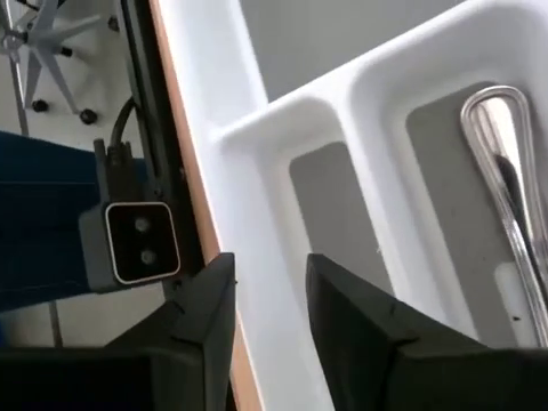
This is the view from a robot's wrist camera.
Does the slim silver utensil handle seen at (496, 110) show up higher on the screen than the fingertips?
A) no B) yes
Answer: B
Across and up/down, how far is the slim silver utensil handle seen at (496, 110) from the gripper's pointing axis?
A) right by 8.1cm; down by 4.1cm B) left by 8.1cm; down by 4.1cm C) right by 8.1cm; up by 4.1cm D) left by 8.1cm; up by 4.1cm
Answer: C
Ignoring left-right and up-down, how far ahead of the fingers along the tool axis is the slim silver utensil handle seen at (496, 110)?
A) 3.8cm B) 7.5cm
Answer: A
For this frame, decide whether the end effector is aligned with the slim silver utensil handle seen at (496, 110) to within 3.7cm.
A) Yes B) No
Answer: B
